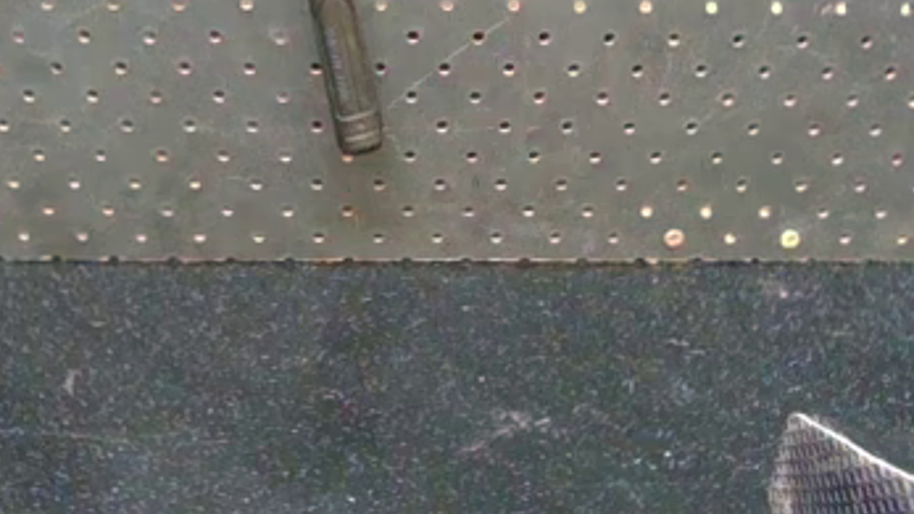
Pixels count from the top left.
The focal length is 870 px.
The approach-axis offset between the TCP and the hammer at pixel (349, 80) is 24 centimetres.
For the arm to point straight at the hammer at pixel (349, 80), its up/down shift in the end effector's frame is 5 centimetres down.
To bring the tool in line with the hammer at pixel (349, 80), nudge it left.
